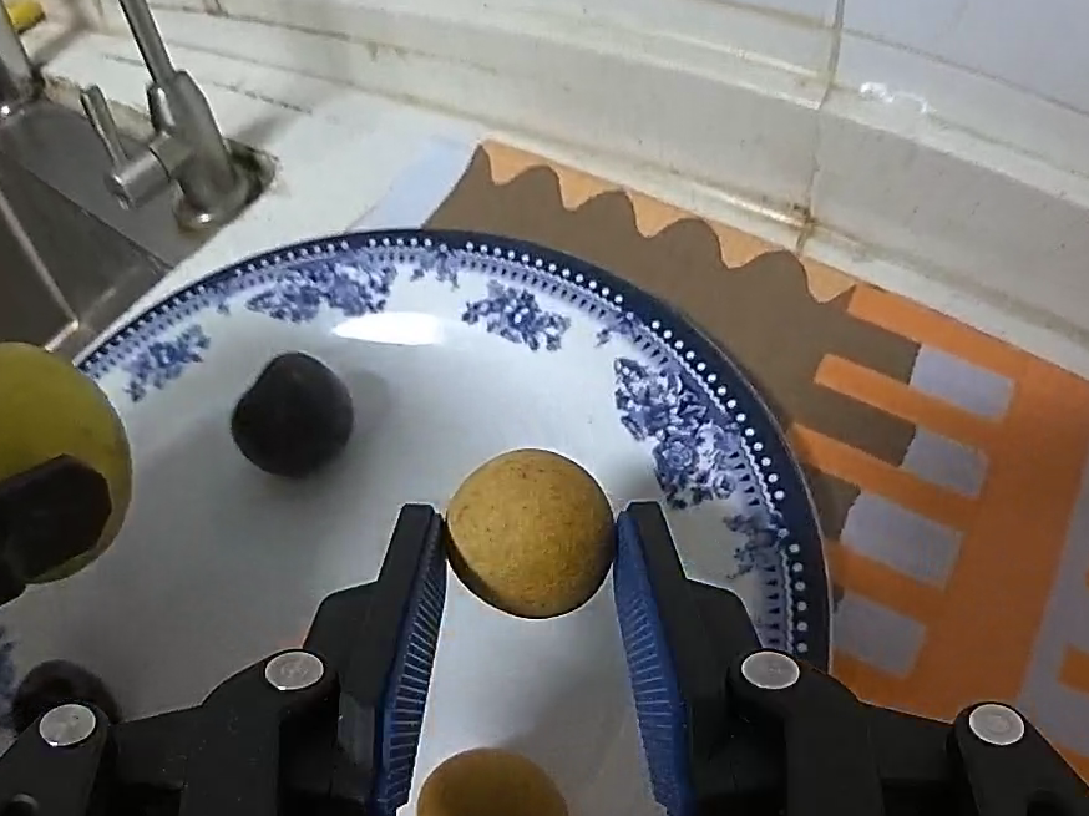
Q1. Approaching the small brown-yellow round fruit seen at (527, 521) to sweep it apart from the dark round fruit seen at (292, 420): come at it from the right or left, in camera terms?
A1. left

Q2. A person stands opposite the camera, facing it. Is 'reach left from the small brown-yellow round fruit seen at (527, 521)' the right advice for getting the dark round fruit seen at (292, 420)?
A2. no

